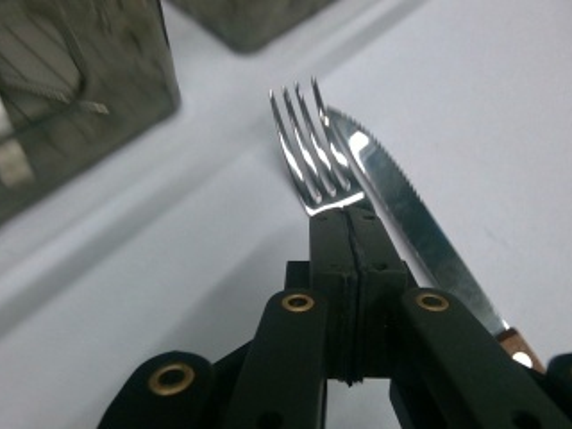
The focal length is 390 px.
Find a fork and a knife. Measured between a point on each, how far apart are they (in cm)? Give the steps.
Fork: pixel (328, 185), depth ≈ 15.0 cm
Knife: pixel (379, 174), depth ≈ 15.1 cm
Difference across the image ≈ 2.1 cm
Depth difference = 15.1 - 15.0 = 0.1 cm
Total distance = sqrt(difference across the image^2 + depth difference^2) = sqrt(2.1^2 + 0.1^2) = 2.1 cm
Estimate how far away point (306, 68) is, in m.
0.179
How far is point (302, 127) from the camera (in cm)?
16.3
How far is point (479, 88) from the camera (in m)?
0.185
